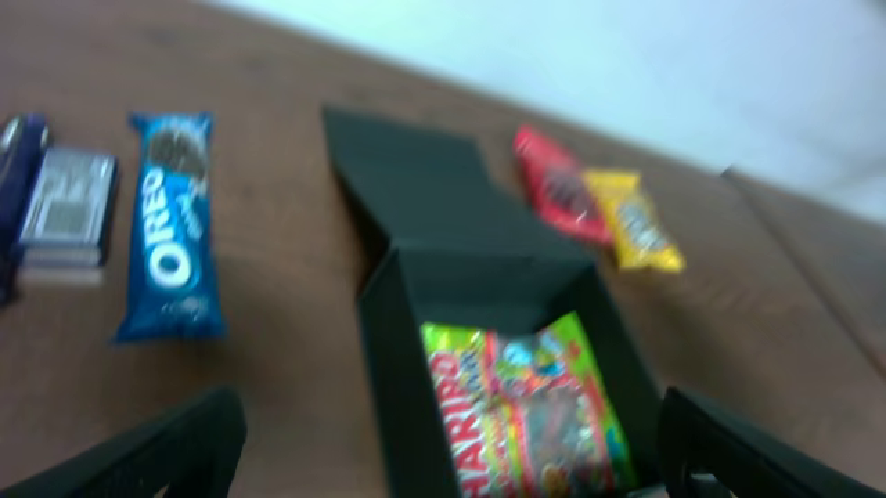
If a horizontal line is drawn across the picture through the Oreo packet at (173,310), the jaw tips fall below it.
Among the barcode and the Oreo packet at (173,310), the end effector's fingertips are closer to the Oreo packet.
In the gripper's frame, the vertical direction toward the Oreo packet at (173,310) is down.
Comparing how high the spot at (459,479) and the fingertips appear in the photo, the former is lower.
